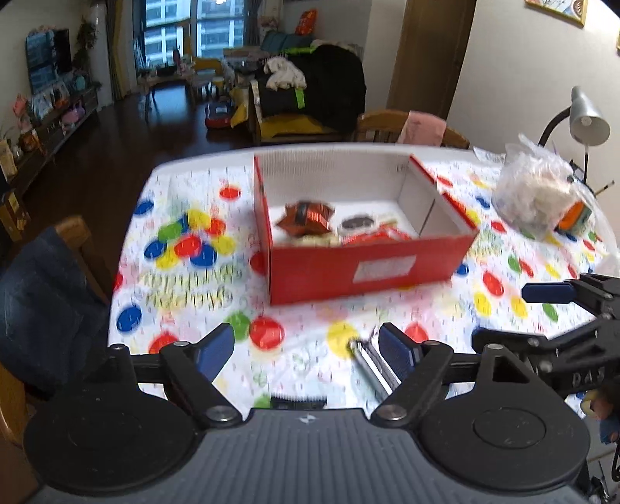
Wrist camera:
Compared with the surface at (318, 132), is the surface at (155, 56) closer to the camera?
No
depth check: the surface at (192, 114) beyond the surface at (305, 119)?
Yes
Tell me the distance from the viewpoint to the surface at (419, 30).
1.70 m
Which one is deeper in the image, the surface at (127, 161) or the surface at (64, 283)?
The surface at (127, 161)
